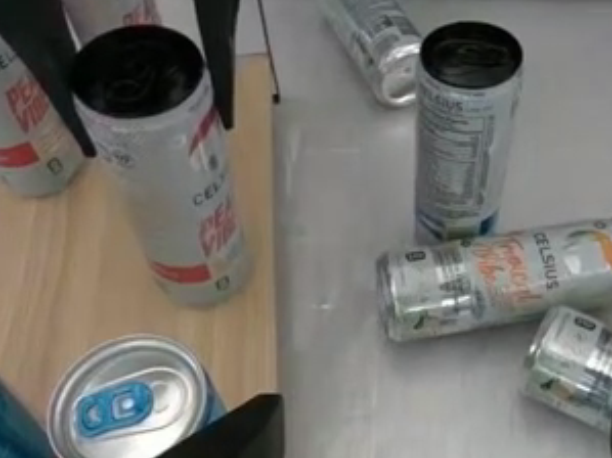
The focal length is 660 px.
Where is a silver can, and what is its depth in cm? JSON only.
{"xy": [469, 62], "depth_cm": 34.1}
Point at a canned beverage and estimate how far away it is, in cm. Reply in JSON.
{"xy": [588, 362], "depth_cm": 35.2}
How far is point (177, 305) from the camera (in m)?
0.39
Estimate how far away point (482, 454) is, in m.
0.39
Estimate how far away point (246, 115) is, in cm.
48.5
